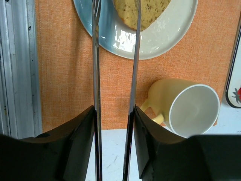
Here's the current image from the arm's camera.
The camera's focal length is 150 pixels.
Left or right of the claw is the metal rail at pixel [15, 75]?

left

Is the metal rail at pixel [15, 75] still farther away than 19 centimetres along the line the tool tip is pointing? True or false?

False.

